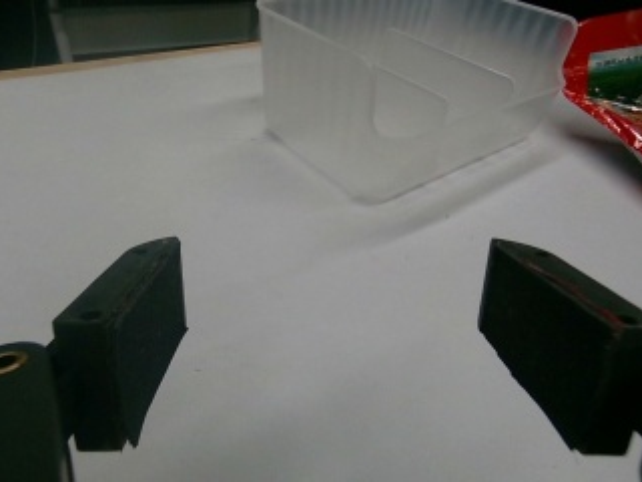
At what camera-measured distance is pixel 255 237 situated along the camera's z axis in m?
0.253

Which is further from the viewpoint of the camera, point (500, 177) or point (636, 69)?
point (636, 69)

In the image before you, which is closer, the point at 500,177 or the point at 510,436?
the point at 510,436

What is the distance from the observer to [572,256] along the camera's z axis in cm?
28.3

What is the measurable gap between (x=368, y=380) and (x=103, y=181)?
0.206 metres

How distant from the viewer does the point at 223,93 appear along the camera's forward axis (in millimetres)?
390

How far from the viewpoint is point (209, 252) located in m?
0.240

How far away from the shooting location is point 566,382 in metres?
0.079

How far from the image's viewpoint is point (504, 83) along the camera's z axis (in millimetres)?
319

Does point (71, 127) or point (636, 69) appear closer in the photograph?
point (71, 127)

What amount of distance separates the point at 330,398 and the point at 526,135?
31.2 cm

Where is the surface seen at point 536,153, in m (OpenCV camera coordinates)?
(0.182, -0.074, 0.381)

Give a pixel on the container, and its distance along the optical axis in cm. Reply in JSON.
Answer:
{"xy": [408, 91], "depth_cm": 29.2}

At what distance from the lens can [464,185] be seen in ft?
1.071

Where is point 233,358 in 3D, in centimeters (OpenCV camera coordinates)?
(-3.9, 5.3, 19.2)

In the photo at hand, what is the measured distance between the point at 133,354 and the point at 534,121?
38.7 cm

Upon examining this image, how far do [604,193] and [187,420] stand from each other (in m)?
0.340

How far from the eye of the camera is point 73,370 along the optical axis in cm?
6.4
